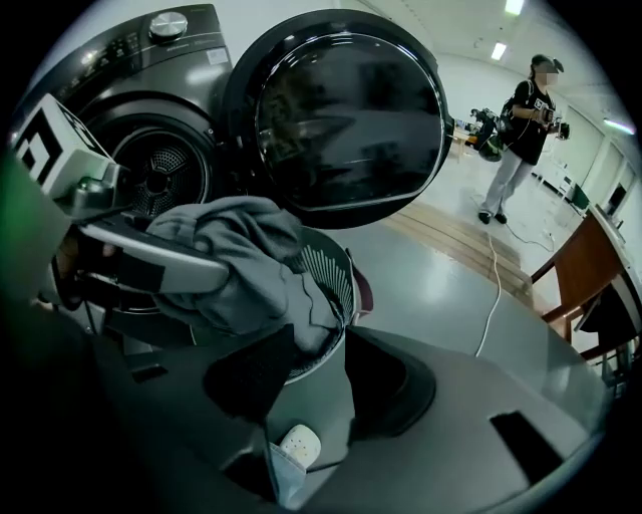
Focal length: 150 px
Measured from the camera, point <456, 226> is 32.7 inches away.
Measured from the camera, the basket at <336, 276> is 15.0 inches away.
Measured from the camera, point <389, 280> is 21.3 inches away.
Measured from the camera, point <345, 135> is 8.6 inches away.
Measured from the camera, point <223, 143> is 8.6 inches away.
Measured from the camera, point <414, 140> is 8.5 inches away.
